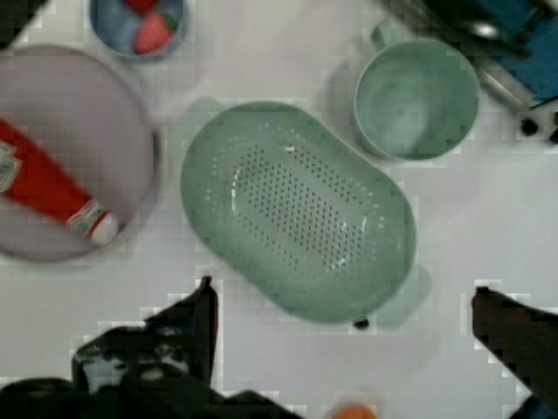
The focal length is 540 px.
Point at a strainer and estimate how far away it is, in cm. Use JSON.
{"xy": [300, 213], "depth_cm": 55.3}
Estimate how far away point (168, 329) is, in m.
0.123
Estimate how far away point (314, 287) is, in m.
0.555
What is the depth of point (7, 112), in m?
0.594
